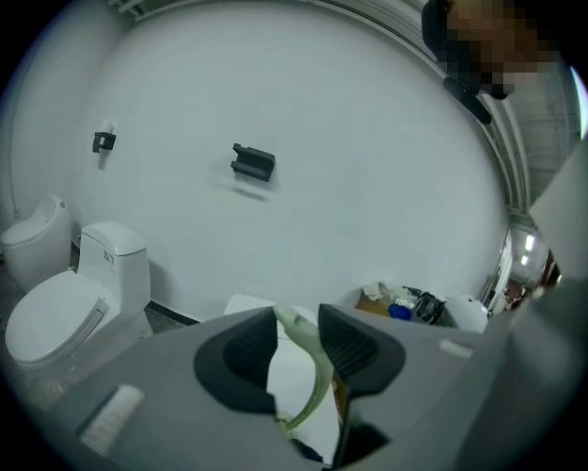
the spot at (422, 203)/the spot at (208, 160) closer to camera	the spot at (208, 160)
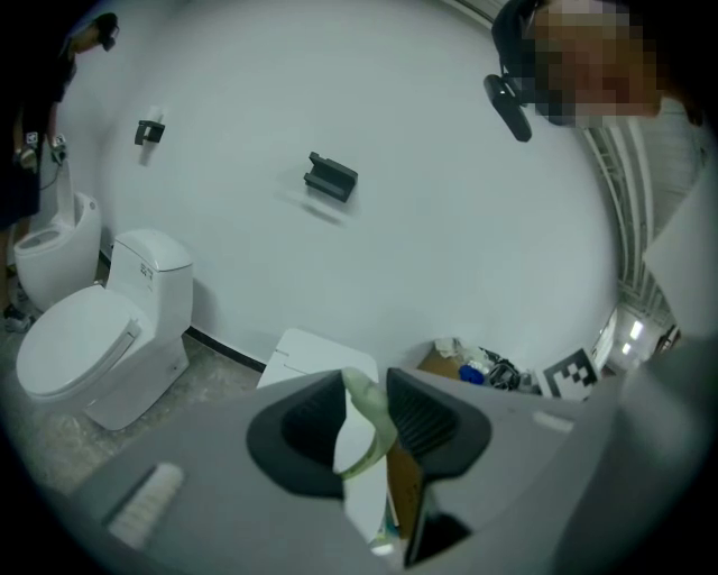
the spot at (213, 233)/the spot at (500, 273) closer to camera	the spot at (213, 233)
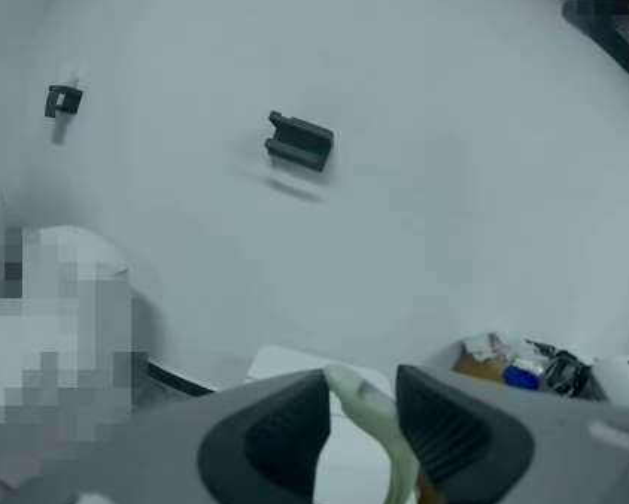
the spot at (194, 358)/the spot at (289, 284) closer to camera	the spot at (289, 284)
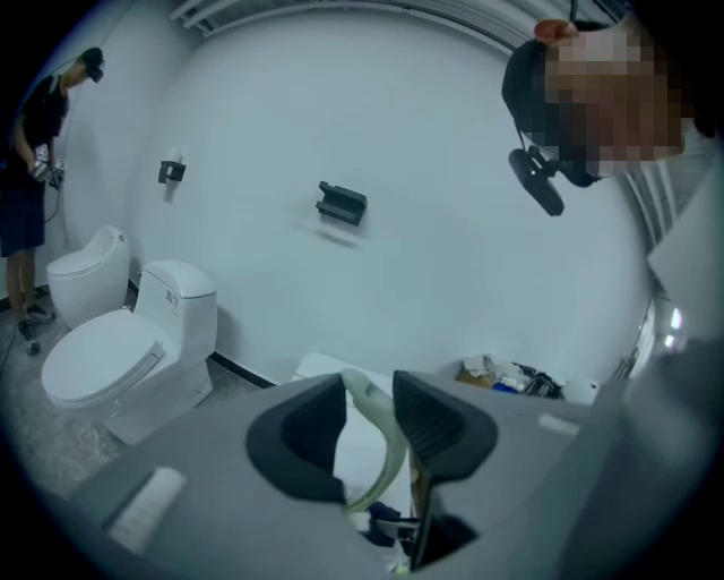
the spot at (240, 280)/the spot at (324, 165) closer to camera	the spot at (324, 165)
